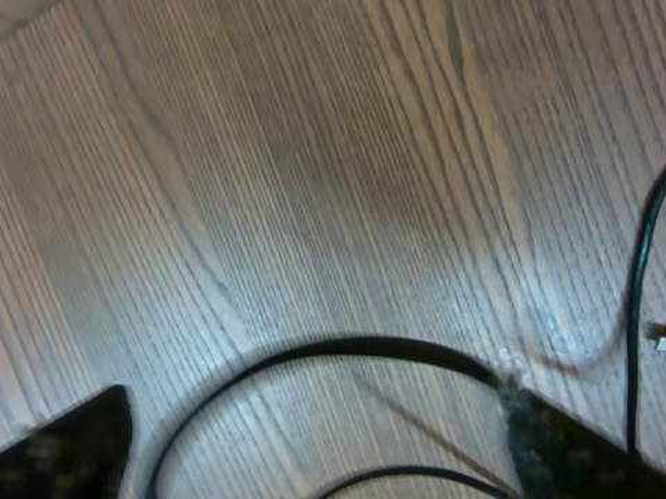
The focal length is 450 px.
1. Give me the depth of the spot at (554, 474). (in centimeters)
7.7 cm
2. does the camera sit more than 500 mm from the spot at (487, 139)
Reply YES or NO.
NO
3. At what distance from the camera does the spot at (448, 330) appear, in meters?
0.236 m
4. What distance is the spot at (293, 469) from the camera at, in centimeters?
27.3 cm
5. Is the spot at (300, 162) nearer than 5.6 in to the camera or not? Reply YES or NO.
NO
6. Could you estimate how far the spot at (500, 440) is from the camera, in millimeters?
240 mm
